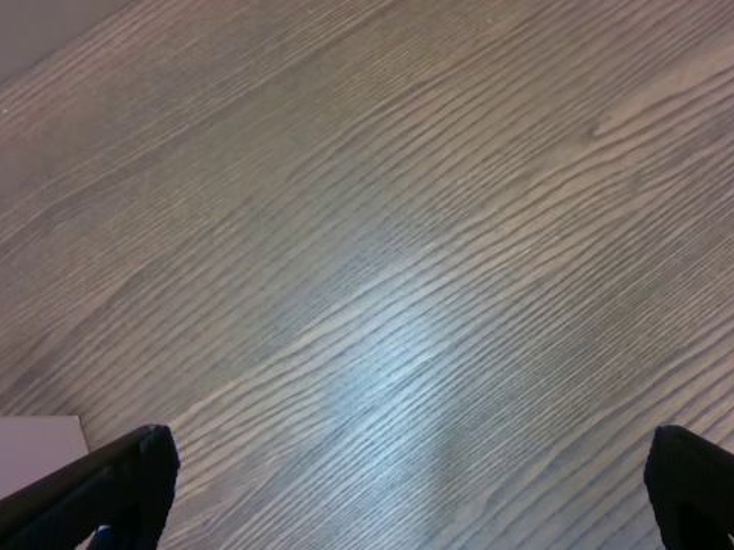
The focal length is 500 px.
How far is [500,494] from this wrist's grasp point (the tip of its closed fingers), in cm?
25.8

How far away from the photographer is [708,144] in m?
0.350

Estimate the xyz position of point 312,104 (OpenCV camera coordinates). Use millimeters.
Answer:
(-45, -144, 424)

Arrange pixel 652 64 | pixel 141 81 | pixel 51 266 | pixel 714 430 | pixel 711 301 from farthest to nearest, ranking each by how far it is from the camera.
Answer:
1. pixel 141 81
2. pixel 51 266
3. pixel 652 64
4. pixel 711 301
5. pixel 714 430

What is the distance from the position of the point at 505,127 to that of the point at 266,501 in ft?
1.073

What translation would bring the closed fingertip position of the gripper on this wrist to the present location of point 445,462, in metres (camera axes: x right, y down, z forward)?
(0.046, 0.090, 0.233)

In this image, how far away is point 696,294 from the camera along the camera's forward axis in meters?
0.324

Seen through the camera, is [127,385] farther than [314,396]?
Yes

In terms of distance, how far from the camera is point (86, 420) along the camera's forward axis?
384 mm

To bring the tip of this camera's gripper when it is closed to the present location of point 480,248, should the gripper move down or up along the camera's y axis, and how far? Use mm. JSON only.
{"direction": "up", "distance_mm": 54}

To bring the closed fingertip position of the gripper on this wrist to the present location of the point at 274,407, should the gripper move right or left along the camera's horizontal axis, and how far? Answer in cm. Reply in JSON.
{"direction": "left", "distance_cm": 7.2}

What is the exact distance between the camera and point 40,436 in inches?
13.63

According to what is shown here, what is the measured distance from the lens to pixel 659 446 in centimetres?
8.7

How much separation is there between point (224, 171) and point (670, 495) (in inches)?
15.73

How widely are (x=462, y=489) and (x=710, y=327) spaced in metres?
0.199

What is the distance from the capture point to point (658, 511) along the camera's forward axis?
0.287 ft

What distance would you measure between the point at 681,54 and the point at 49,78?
1.833 ft

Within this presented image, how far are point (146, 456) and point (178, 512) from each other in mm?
309

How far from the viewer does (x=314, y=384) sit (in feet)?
1.176

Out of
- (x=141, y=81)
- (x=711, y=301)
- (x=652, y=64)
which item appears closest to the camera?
(x=711, y=301)

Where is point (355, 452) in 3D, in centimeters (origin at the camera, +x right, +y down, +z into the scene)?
(-0.7, 12.2, 34.0)

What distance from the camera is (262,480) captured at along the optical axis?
347mm

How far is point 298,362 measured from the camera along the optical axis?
365 millimetres

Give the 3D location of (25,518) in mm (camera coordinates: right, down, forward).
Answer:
(-42, 30, 64)

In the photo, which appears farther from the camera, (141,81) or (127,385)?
(141,81)

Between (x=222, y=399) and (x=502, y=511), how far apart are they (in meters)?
0.209
